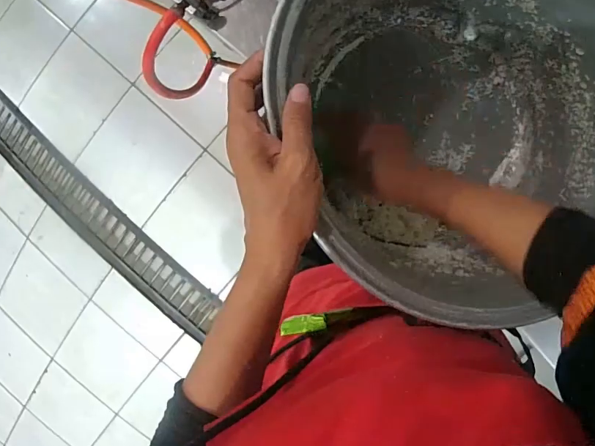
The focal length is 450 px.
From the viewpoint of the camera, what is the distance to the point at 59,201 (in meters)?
1.328

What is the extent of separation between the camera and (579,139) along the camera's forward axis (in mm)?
425

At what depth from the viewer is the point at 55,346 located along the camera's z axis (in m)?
1.356

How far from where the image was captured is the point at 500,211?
31.1 cm

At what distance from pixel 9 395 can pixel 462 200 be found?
175.2cm

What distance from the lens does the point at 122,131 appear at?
1228mm

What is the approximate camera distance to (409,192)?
378mm

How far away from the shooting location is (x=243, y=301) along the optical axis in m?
0.297

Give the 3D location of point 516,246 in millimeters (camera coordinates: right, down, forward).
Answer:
(152, 13, 287)

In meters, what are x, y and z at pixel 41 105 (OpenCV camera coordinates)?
(-0.806, -0.391, 1.223)

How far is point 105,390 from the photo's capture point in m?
1.343

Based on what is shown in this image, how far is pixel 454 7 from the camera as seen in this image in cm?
49.4

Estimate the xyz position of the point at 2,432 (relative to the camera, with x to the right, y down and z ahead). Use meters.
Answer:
(-1.251, 0.804, 1.414)
